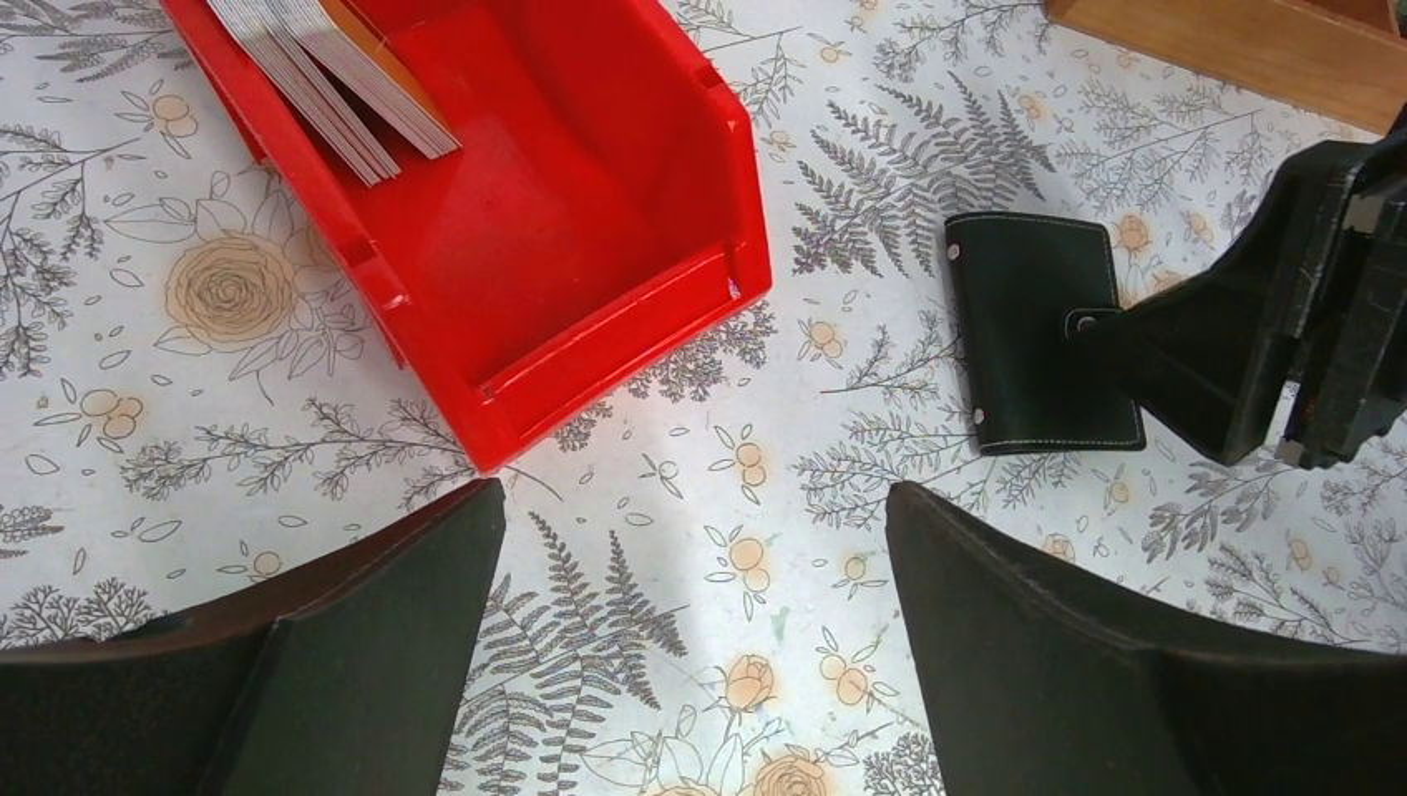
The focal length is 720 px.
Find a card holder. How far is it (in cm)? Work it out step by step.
Position in the image: (1027, 261)
Edges: (1025, 214), (1063, 450)
Apparent span = sqrt((1063 - 1025)**2 + (450 - 214)**2) = 239 px
True span ~ 10.4 cm
Distance = focal length * true span / apparent span = 720 * 10.4 / 239 = 31.3 cm
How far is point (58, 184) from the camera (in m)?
0.23
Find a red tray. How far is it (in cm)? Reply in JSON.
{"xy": [555, 249], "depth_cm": 26.9}
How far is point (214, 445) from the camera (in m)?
0.22
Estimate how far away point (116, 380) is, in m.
0.22
